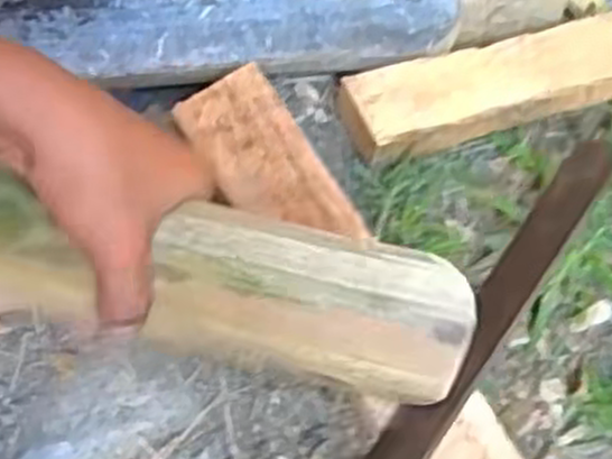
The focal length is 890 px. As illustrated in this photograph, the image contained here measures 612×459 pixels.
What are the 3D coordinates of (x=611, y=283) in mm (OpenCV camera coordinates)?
(167, 29, 502)

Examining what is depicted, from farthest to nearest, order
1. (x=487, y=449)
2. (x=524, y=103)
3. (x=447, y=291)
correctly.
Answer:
(x=524, y=103), (x=487, y=449), (x=447, y=291)

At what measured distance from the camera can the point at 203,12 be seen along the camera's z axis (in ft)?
1.607

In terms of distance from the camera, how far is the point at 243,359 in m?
0.419

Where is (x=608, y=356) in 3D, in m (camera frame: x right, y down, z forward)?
(0.162, 0.068, 0.494)

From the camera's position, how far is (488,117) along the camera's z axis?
1.604 ft

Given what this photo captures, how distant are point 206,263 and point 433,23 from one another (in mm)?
201

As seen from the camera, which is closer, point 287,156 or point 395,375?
point 395,375

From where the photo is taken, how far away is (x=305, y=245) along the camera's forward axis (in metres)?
0.387

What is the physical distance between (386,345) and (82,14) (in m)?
0.251

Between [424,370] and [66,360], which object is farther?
[66,360]

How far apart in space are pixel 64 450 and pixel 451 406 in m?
0.193

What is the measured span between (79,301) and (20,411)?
3.58 inches

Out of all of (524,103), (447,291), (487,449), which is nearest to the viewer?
(447,291)

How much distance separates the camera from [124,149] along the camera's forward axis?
0.366 m

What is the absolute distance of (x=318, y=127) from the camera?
52.1 centimetres

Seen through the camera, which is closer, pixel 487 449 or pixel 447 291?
pixel 447 291

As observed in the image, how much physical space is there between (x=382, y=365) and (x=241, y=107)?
15.8 centimetres

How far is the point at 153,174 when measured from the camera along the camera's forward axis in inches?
14.83

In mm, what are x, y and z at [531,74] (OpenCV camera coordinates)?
(124, -85, 495)

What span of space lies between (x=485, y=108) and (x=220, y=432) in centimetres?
22.3

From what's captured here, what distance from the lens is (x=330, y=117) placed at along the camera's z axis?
519mm

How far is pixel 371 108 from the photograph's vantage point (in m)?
0.481
